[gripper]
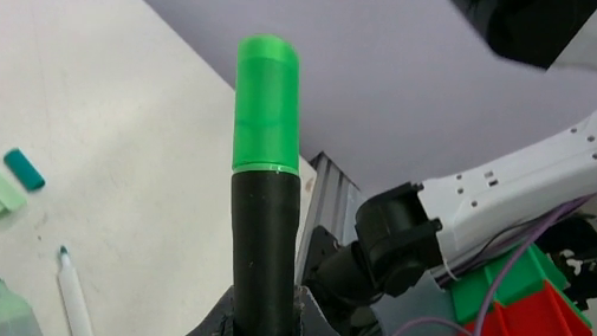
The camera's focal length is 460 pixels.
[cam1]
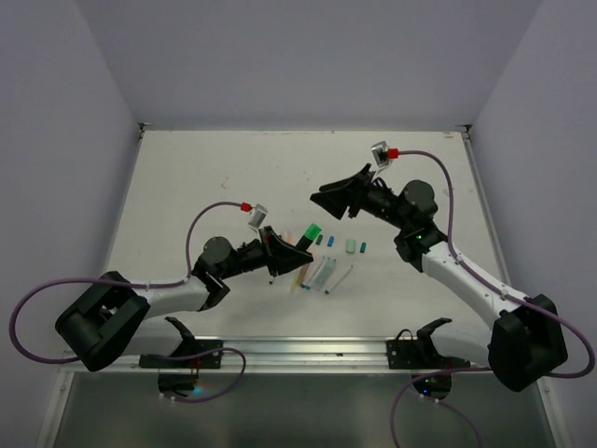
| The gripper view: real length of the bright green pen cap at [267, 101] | 0.03 m. |
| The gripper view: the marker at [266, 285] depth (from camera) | 0.10 m. |
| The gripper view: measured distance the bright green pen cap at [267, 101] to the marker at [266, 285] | 0.04 m. |
